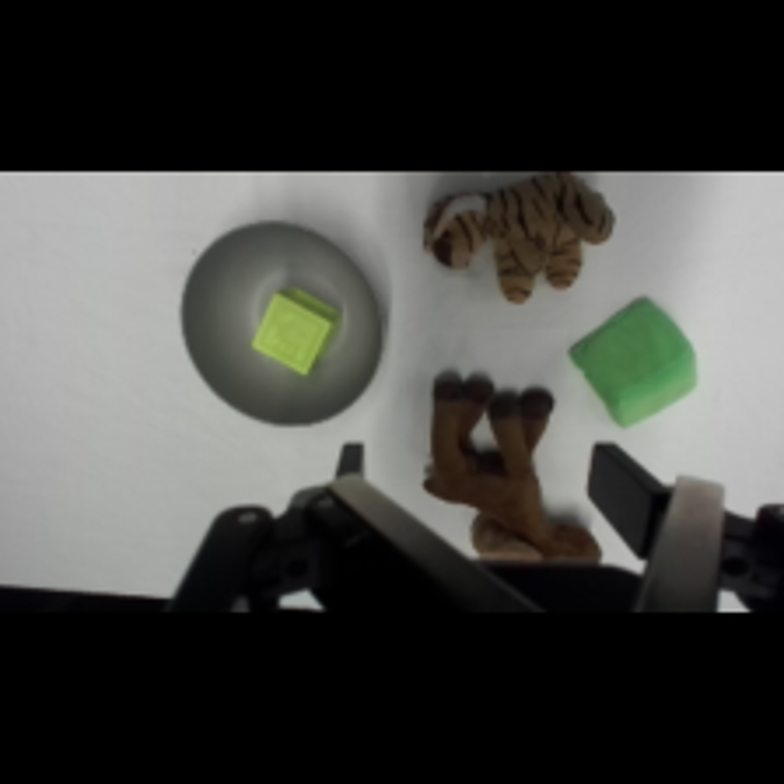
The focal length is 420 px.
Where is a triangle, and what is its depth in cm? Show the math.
Pixel: (635, 362)
Edges: (607, 318), (668, 404)
Size in the image = sqrt((668 - 607)^2 + (404 - 318)^2) = 105 px
True size: about 9.1 cm
Depth = focal length * true size / size in the image = 420 * 9.1 / 105 = 36.4 cm
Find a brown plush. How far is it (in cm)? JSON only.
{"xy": [491, 470], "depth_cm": 40.7}
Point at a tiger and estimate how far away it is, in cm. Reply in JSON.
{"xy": [523, 229], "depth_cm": 31.8}
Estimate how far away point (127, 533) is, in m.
0.529
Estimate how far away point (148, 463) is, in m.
0.492
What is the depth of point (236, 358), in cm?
42.2
